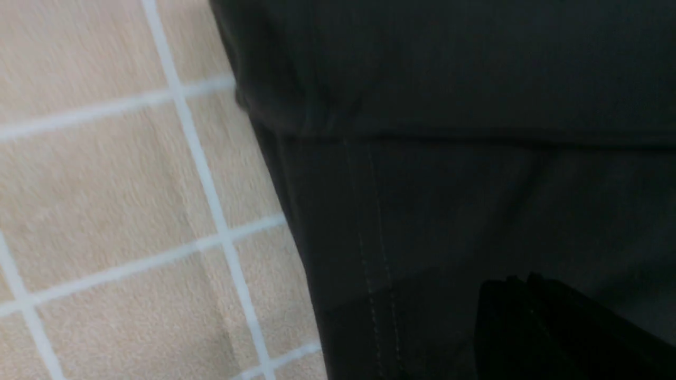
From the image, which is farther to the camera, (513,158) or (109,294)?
(513,158)

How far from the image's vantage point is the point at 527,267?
152mm

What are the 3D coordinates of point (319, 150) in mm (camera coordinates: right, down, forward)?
(-5, -12, 123)

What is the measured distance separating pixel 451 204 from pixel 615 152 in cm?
6.3

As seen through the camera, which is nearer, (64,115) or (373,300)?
(64,115)

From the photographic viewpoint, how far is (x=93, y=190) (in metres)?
0.108

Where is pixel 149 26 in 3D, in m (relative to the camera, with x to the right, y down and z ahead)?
(-0.043, -0.038, 0.107)

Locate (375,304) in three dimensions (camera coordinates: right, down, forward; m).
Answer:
(0.010, 0.031, 0.134)

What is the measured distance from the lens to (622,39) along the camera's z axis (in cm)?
15.3

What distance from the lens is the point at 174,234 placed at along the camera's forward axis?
115 mm

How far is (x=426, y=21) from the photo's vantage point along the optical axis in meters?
0.130

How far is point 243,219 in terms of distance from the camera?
0.120 meters

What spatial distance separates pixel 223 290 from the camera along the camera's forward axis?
0.121 m

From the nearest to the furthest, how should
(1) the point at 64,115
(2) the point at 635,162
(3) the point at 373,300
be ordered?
(1) the point at 64,115
(3) the point at 373,300
(2) the point at 635,162

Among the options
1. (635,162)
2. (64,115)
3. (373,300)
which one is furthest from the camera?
(635,162)

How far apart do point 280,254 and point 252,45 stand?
0.172ft

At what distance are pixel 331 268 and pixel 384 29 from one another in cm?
6.5

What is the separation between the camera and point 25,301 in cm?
10.7

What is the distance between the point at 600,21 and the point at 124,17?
13.7cm

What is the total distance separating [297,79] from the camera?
119mm

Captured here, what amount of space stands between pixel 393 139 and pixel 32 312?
0.097 m

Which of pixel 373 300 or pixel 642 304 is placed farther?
pixel 642 304

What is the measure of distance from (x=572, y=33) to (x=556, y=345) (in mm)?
105
